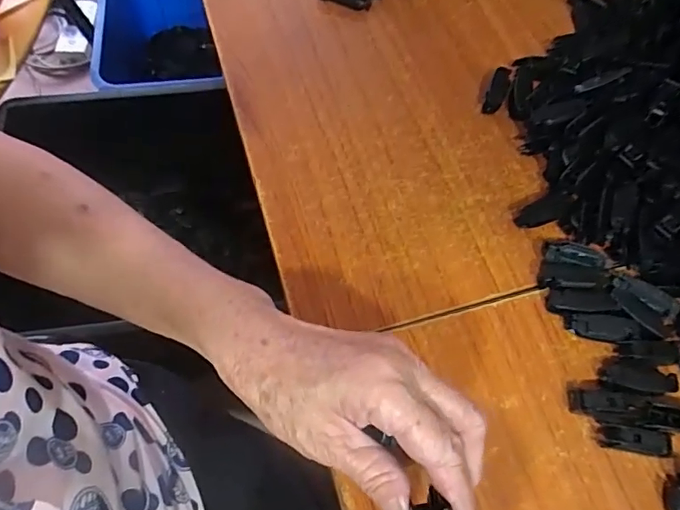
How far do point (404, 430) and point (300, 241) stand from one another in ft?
0.706

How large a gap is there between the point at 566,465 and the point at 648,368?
0.293ft

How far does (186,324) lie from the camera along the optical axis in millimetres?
255

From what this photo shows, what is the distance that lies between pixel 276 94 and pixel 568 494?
402 millimetres

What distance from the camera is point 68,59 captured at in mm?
1220

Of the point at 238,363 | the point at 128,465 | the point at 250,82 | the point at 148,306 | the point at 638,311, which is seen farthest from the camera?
the point at 250,82

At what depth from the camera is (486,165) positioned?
439mm

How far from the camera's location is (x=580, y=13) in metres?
0.520

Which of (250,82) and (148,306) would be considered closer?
(148,306)

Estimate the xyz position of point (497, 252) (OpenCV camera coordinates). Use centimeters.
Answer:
(12.6, -0.2, 40.1)

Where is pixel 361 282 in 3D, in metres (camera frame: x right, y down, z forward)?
(0.017, 0.021, 0.385)

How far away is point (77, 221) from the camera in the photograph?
0.911 feet

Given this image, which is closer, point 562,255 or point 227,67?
point 562,255

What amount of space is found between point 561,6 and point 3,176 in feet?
1.773

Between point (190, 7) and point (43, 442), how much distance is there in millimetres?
1079

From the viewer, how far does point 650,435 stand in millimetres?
332

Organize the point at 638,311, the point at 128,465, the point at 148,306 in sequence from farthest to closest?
the point at 638,311, the point at 128,465, the point at 148,306

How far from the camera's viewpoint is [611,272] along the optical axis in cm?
38.1

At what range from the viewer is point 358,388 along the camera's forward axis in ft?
0.703

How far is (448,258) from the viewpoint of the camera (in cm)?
39.7

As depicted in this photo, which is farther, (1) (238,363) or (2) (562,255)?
(2) (562,255)

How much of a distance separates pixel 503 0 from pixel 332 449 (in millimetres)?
506

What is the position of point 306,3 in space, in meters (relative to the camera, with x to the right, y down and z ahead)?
(-0.035, -0.264, 0.526)
